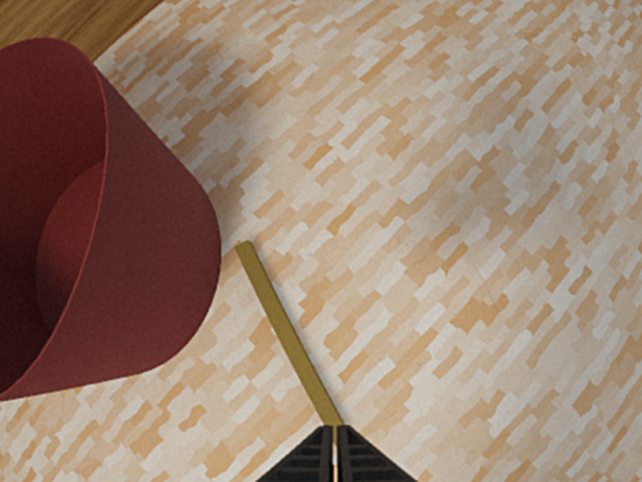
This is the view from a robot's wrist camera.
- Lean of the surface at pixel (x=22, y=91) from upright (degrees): 1
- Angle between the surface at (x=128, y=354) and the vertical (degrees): 1
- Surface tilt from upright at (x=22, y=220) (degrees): 2
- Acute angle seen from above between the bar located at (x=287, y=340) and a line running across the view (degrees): 63
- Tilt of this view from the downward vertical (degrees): 13
